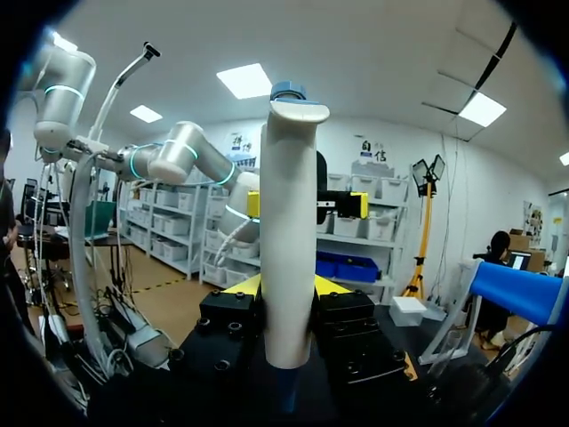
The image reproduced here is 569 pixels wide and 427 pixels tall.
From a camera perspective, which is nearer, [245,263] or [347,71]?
[347,71]

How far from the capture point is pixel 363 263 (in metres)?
2.01

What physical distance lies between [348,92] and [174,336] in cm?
306.1

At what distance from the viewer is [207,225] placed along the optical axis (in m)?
2.26

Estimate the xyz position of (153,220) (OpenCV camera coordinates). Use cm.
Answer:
(-238.6, 22.2, 269.3)

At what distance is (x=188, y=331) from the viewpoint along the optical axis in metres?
1.16

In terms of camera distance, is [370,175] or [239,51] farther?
[370,175]

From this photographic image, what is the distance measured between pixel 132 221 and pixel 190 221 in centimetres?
157.3

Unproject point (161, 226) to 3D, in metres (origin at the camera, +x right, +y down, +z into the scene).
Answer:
(-2.077, 0.307, 2.556)

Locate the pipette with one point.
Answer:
(289, 223)

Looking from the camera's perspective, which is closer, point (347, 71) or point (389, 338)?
point (389, 338)

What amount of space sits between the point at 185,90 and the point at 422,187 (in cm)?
343.7

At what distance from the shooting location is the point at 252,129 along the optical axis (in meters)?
2.83

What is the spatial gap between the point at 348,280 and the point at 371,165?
4.888ft

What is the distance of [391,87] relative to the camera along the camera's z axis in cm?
157.0

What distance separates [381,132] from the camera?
2278 mm

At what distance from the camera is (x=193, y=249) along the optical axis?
246.9 cm

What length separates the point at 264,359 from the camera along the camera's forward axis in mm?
301
